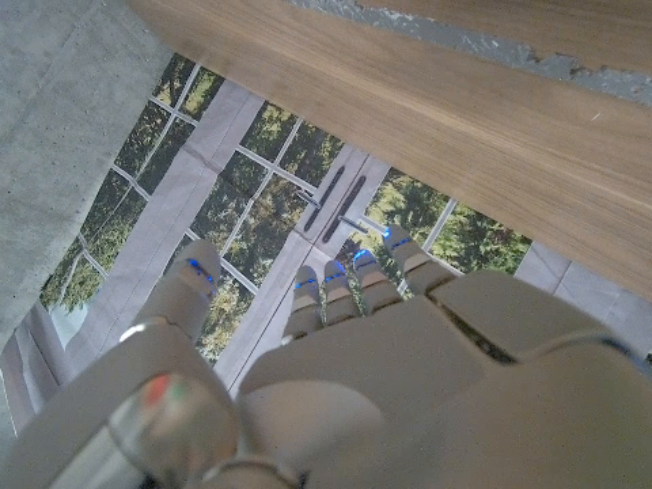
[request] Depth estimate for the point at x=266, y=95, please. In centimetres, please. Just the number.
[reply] 62
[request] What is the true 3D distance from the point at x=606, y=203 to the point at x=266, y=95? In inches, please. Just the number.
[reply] 22
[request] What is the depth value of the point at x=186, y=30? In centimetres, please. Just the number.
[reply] 60
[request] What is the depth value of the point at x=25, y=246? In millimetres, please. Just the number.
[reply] 788
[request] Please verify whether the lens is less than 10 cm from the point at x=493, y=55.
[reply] no
